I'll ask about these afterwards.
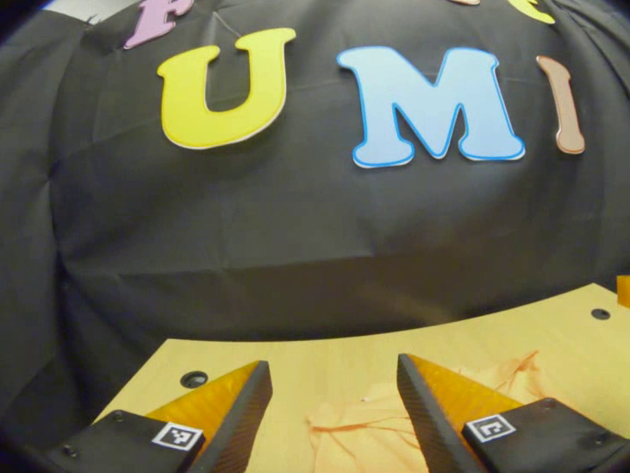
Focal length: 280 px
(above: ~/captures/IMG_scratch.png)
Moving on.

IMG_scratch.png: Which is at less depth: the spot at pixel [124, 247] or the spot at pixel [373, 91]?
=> the spot at pixel [373, 91]
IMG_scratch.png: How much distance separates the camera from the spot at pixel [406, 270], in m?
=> ~0.493 m
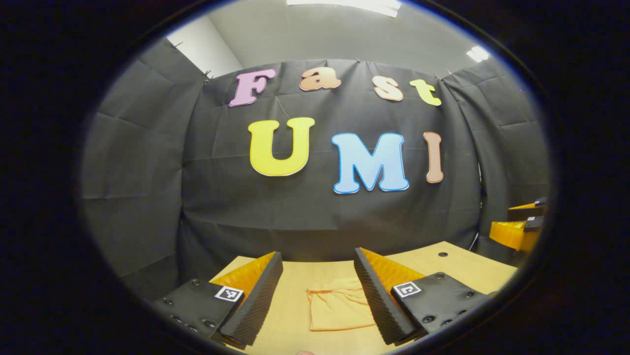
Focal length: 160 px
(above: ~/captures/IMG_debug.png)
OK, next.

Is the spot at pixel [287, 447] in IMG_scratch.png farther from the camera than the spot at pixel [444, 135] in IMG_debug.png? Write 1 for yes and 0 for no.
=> 0
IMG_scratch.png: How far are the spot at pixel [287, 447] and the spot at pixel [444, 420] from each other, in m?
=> ~0.314 m
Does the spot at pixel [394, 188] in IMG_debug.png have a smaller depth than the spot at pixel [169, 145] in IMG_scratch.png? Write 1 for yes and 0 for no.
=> 0
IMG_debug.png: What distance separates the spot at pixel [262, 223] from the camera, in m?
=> ~0.714 m
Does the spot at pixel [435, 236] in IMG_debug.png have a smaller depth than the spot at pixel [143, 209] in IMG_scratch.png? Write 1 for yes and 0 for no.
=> 0
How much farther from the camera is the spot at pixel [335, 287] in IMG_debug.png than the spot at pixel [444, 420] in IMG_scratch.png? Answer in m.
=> 0.377 m
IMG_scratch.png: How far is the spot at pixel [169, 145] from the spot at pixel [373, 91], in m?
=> ~0.431 m
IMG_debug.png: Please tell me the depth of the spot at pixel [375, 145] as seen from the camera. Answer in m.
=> ~0.738 m
